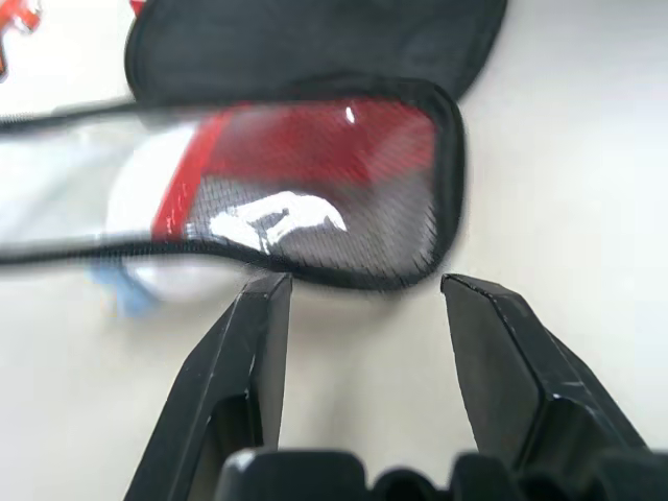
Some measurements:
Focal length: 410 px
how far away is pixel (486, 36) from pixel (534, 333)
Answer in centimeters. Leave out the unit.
20.1
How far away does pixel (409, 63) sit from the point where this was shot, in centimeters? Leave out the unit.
22.9
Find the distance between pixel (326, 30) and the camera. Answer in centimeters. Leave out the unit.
26.3
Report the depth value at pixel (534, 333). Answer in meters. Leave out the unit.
0.070
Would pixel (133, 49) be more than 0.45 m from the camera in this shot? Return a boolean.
False
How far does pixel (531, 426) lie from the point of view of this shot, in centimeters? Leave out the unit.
6.4
